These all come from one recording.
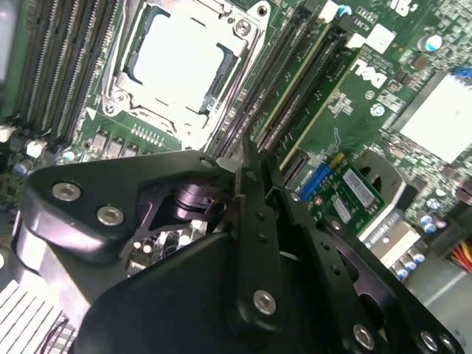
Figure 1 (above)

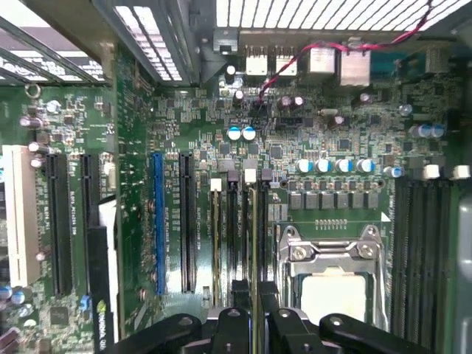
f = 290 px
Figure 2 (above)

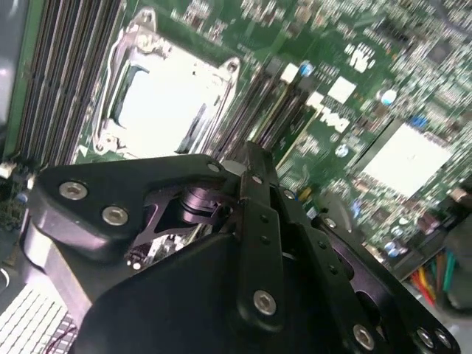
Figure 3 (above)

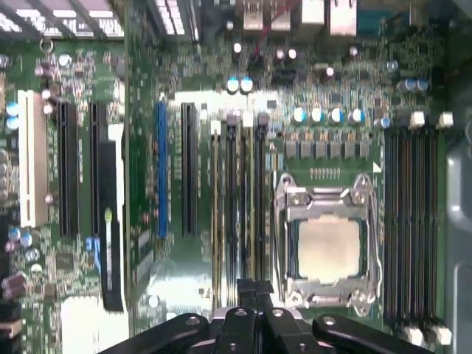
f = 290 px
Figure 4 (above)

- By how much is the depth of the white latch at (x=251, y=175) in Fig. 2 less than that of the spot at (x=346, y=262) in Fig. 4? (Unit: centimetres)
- 2.9 cm
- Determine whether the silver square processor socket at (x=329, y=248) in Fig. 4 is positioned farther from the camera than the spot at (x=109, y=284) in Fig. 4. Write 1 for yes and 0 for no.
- 1
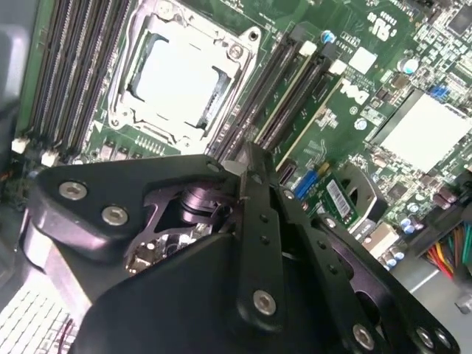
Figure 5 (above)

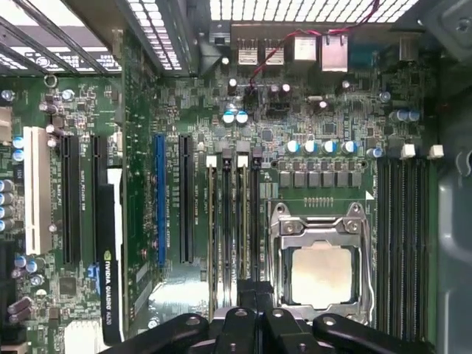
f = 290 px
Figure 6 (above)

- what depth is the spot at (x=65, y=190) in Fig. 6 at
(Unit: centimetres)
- 20.2 cm
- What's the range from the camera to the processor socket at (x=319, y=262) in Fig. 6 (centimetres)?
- 20.8 cm
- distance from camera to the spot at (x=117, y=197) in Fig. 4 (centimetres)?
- 13.3 cm
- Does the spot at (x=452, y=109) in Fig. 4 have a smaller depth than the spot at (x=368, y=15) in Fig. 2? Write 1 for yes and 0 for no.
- 0
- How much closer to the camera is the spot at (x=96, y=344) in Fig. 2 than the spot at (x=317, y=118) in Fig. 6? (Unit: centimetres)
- 8.9 cm
